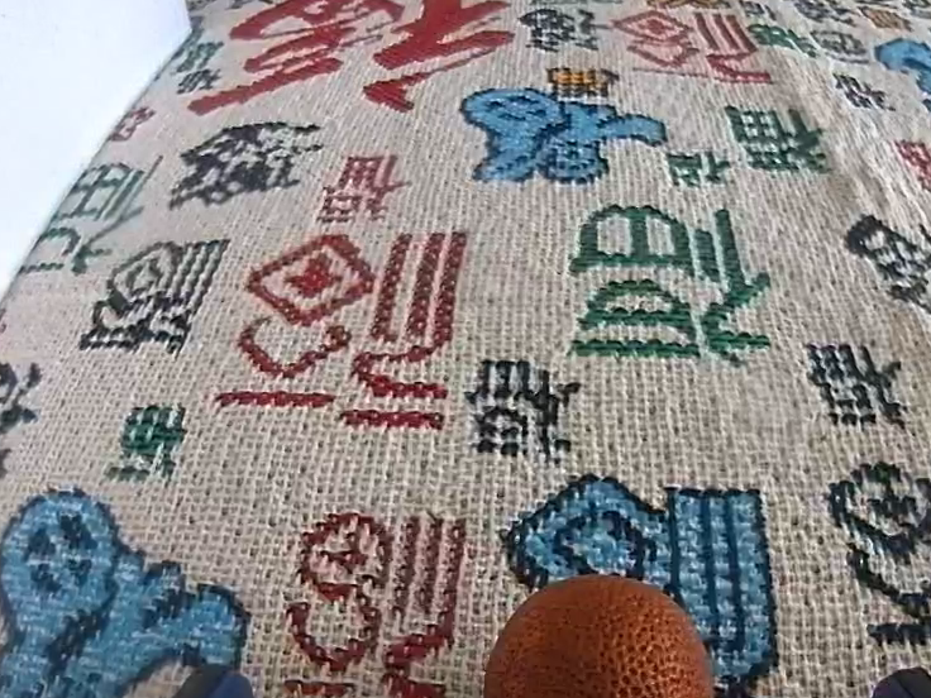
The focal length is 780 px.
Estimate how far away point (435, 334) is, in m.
0.159
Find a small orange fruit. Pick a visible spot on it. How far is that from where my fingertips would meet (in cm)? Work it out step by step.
Where the fingertips would meet: at (553, 663), depth ≈ 13.1 cm
Small orange fruit: at (597, 687), depth ≈ 8.5 cm
Ahead = object depth − fingertip depth = 8.5 − 13.1 = -4.6 cm
Right of the fingertips ≈ 0.5 cm
Down from the fingertips ≈ -0.9 cm
Distance = √(ahead² + right² + down²) = √((-4.6)² + 0.5² + (-0.9)²) = 4.7 cm
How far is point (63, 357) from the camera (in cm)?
15.8
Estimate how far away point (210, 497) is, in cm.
13.4
